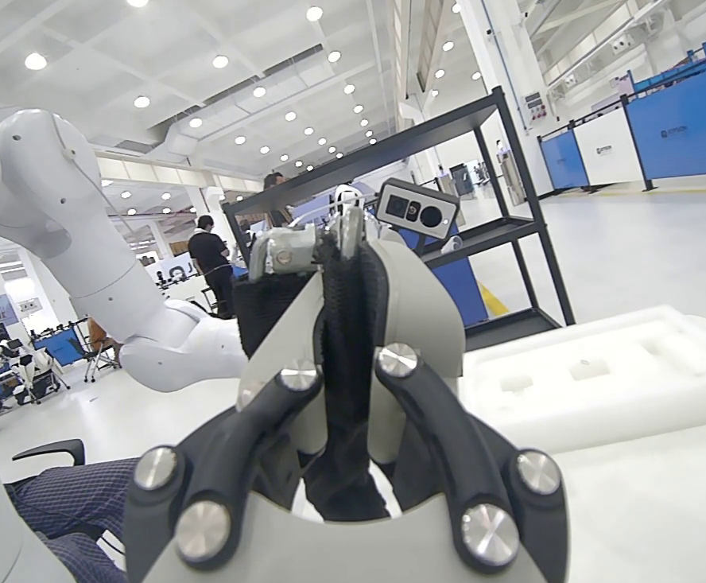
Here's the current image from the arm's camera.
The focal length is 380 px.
please estimate depth for the surface at [698, 96]
(in centimetres) Roughly is fine. Leave out the unit.
317
please estimate depth for the white foam tray at pixel [621, 374]
(in centimetres) Roughly is fine. Leave out the unit.
43
From the camera's point of view, which is nearer: the surface at [36, 526] or the lock at pixel [284, 249]?
lock at pixel [284, 249]
